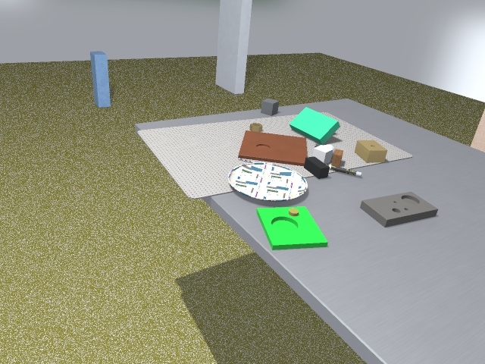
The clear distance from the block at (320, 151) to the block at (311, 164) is 2.7 cm.
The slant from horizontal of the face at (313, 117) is 38°.
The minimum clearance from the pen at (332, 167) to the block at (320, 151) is 0.7 cm.
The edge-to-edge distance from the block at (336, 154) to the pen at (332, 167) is 1.9 cm.
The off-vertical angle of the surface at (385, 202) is 90°.
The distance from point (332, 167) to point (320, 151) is 5.1 cm.
